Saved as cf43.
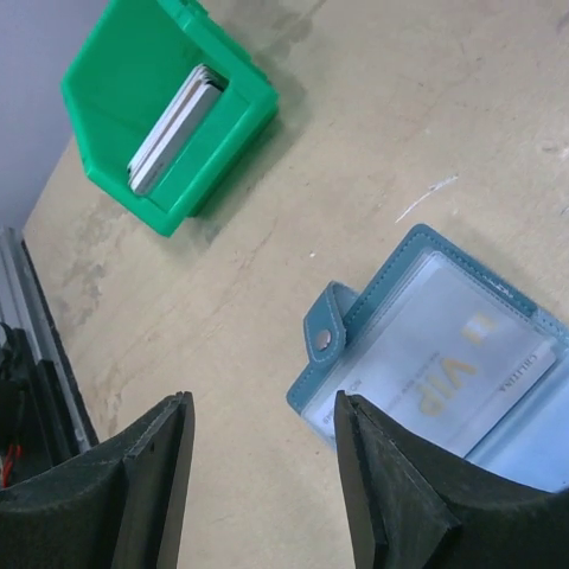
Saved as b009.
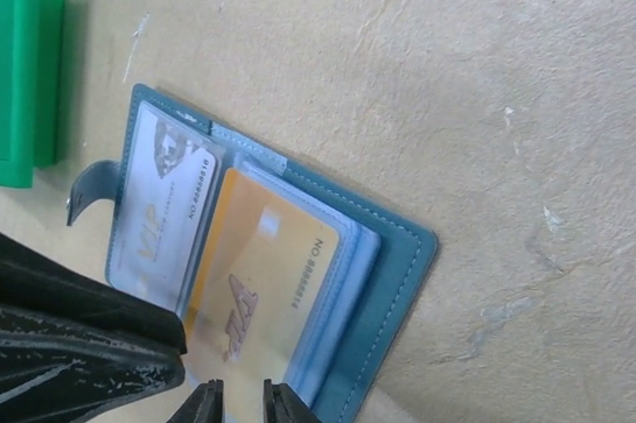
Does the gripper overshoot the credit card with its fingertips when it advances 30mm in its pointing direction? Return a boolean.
false
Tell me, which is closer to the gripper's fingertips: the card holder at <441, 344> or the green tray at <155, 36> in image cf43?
card holder
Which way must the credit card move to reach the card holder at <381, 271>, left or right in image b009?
right
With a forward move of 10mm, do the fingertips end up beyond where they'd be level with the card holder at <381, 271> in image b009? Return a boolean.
false
